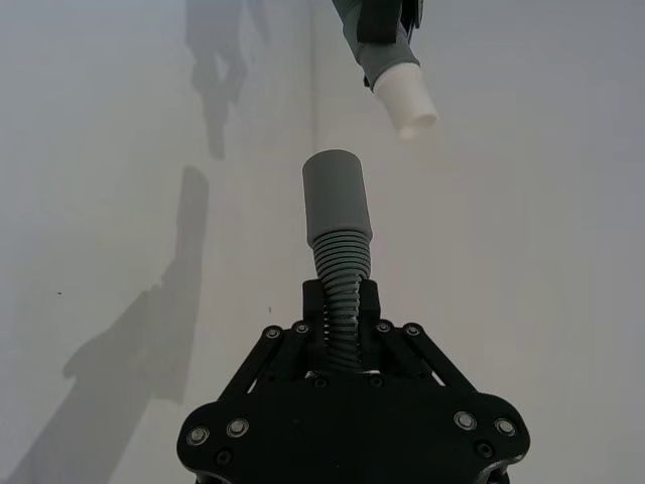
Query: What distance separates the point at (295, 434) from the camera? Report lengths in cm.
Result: ~10.3 centimetres
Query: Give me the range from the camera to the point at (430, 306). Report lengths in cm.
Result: ~48.5 centimetres
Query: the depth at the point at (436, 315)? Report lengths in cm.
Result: ~48.0 centimetres
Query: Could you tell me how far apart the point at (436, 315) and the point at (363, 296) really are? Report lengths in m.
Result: ~0.347 metres
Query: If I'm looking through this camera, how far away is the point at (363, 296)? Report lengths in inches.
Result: ~6.3 inches
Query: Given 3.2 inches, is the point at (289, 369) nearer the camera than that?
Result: No
